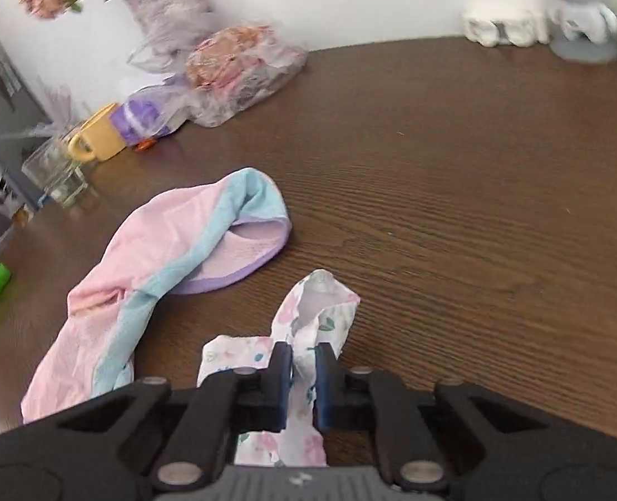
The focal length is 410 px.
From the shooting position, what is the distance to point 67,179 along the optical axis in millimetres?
610

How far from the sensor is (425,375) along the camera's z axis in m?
0.18

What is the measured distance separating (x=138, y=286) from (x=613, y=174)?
1.085ft

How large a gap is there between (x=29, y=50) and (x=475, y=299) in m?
2.51

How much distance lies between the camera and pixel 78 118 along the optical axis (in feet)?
6.26

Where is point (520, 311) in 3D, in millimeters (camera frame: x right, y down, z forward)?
(104, 30, 184)

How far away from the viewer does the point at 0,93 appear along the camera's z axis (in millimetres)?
2215

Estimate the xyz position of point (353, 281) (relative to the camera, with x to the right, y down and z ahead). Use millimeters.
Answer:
(26, 18, 246)

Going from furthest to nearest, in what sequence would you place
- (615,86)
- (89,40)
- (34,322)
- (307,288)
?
(89,40)
(34,322)
(615,86)
(307,288)

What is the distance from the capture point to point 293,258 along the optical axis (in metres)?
0.28

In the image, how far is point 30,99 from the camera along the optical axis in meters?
2.38

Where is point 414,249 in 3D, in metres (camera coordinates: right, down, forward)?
(0.063, -0.001, 0.242)

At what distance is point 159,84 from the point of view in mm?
552

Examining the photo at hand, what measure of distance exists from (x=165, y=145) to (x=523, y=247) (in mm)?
528

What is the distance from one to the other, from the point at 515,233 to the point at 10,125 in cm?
320.4

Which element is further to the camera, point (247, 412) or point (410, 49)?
point (410, 49)

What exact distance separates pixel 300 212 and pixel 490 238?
0.15 meters

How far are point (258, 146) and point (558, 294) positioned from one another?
33.8 centimetres

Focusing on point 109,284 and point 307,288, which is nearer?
point 307,288

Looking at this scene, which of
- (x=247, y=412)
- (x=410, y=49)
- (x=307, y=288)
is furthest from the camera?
(x=410, y=49)

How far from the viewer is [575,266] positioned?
184 millimetres

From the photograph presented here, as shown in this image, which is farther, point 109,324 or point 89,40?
point 89,40

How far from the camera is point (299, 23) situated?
60.4 centimetres
